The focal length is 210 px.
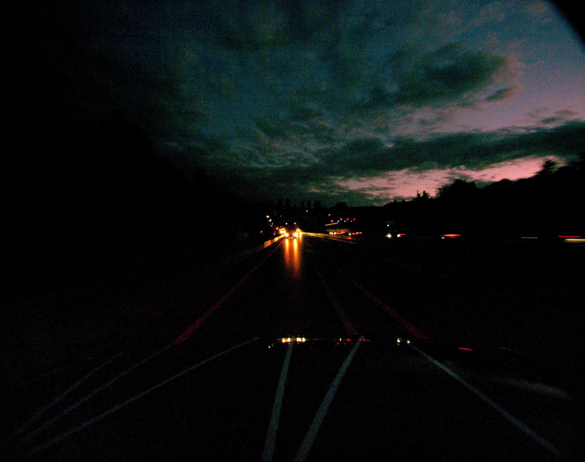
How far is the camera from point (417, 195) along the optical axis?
7135 centimetres

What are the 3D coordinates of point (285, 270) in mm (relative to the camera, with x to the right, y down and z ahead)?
(-355, 1580, 8845)

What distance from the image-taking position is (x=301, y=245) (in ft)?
71.5

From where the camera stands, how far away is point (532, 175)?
38.9 metres

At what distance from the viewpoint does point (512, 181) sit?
4749 centimetres

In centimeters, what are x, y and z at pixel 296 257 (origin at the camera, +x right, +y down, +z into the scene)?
(18, 150, 1265)

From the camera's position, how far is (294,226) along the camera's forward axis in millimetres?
46623

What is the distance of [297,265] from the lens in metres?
9.80

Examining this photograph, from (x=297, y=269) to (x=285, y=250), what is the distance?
339 inches

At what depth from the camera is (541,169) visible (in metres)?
37.7

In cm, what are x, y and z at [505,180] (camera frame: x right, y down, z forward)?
(4918, -1230, 4774)

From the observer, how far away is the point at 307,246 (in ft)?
68.1

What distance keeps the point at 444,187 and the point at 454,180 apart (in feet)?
31.7

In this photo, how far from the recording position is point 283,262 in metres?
11.2

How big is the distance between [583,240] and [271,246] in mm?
31139
